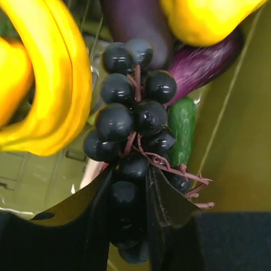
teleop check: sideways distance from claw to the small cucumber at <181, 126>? Right by 4.7 cm
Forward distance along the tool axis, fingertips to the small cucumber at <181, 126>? 8.8 cm
